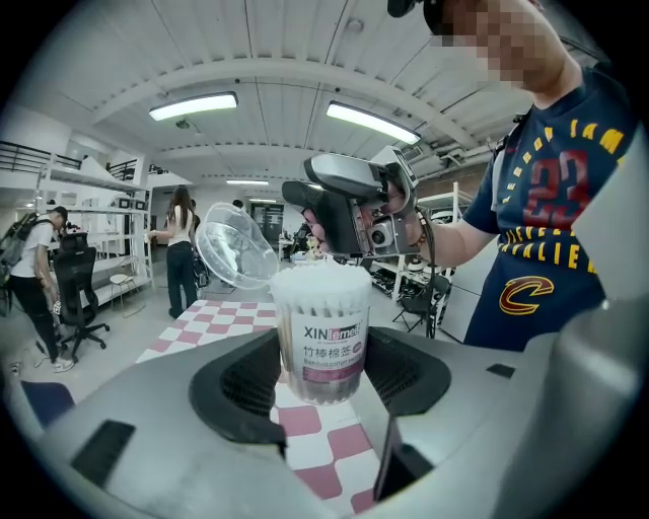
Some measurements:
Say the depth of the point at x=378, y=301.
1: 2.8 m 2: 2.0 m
1
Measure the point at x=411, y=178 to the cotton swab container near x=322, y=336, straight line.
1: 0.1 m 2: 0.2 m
2
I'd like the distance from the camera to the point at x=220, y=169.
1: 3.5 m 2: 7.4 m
1
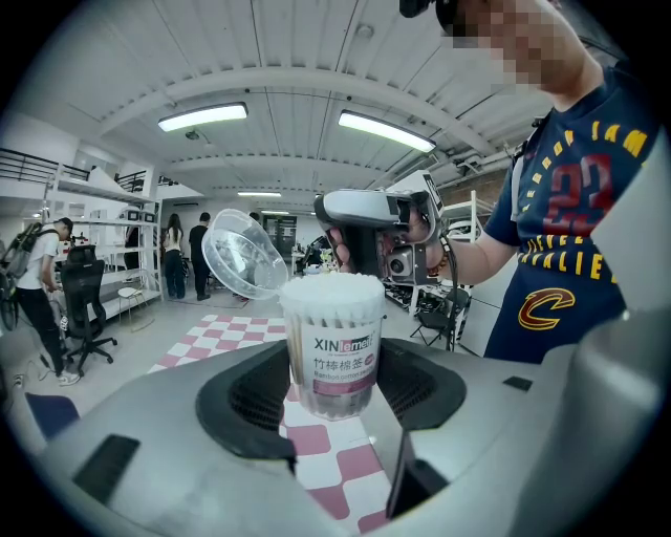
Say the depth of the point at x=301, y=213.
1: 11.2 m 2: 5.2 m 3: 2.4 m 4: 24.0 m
2
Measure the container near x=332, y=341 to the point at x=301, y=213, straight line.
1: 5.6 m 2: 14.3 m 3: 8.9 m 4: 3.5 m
1
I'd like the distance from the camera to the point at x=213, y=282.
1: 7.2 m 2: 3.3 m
2
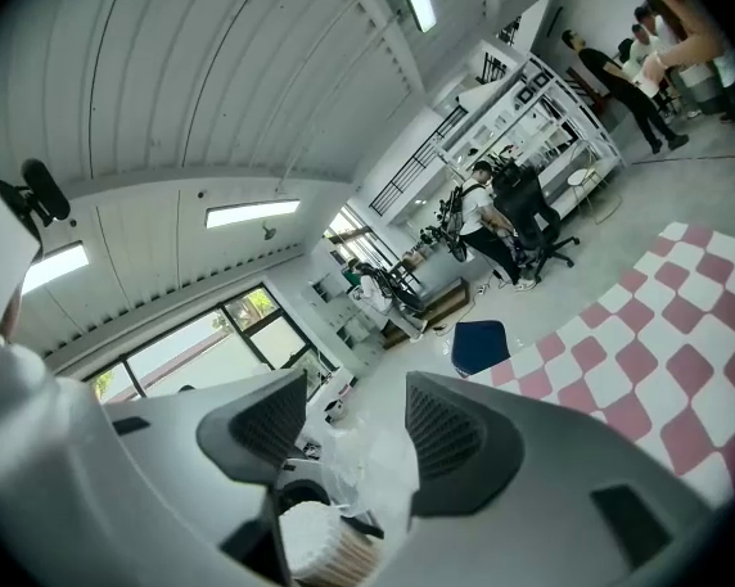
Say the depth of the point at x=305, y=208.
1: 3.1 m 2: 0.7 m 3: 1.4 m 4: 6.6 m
1
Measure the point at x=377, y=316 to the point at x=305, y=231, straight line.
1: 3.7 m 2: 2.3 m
2
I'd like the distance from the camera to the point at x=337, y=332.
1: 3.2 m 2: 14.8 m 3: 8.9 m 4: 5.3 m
1
